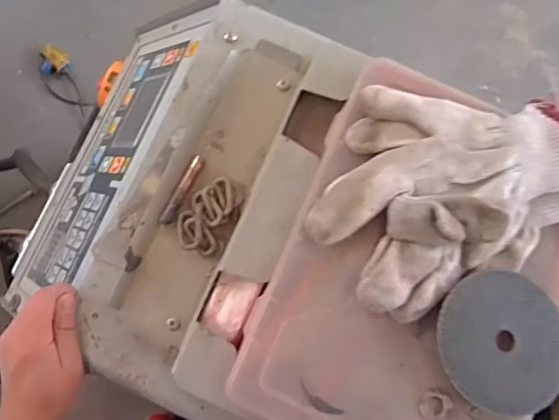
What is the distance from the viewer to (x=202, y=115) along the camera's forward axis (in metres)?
0.44

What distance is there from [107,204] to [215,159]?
0.12 metres

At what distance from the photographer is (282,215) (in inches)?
16.65

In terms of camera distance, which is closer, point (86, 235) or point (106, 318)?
point (106, 318)

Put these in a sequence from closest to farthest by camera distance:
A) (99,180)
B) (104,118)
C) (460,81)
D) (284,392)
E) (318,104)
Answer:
(284,392) → (318,104) → (99,180) → (104,118) → (460,81)

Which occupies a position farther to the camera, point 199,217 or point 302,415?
point 199,217

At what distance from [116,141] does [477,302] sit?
377 mm

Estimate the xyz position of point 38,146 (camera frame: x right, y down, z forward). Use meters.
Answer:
(-0.626, -0.165, 1.235)

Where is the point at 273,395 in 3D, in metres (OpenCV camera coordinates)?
(-0.005, 0.135, 0.366)

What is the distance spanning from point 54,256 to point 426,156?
0.37m

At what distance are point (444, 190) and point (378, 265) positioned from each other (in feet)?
0.24

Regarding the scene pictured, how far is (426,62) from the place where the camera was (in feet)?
5.47

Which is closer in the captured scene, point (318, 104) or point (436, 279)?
point (436, 279)

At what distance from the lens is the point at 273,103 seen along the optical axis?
0.47m

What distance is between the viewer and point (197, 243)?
0.42 meters

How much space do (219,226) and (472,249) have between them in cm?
19.6

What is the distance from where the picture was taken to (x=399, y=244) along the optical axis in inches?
15.27

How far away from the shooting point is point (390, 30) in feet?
5.60

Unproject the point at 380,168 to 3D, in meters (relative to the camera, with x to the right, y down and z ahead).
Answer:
(0.073, -0.031, 0.388)

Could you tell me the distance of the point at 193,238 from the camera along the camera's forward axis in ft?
1.39

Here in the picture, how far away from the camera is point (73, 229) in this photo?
1.642ft

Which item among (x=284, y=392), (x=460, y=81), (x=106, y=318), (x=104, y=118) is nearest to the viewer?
(x=284, y=392)

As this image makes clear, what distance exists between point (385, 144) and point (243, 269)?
147 millimetres
